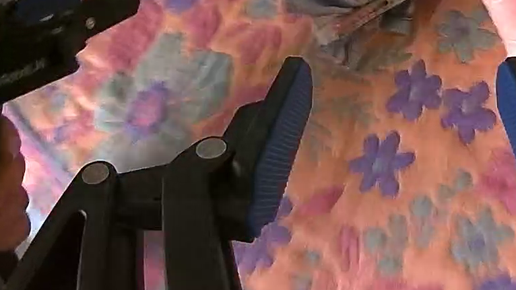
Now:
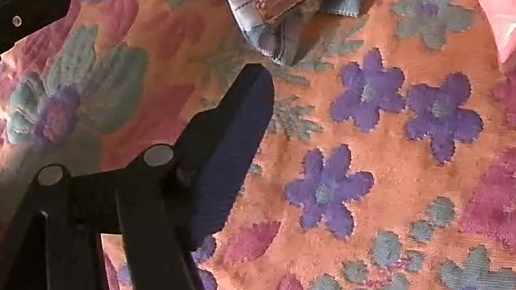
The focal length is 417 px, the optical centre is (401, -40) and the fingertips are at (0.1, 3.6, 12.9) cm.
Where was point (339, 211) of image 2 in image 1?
[389, 179]
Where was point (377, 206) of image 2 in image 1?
[417, 176]
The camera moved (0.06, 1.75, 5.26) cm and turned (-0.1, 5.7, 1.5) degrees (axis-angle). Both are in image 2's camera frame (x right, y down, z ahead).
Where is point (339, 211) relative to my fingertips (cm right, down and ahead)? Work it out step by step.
Same point in image 1: (389, 179)
Lens distortion: too large to triangulate
Estimated depth ≈ 11.9 cm
Right of the camera ≈ -2.0 cm
Down from the camera ≈ 8.3 cm
From the fingertips = (right, down, depth) - fingertips = (-2.0, 8.3, 11.9) - (0.1, 3.6, 12.9) = (-2.1, 4.7, -1.0) cm
Between the fingers? no
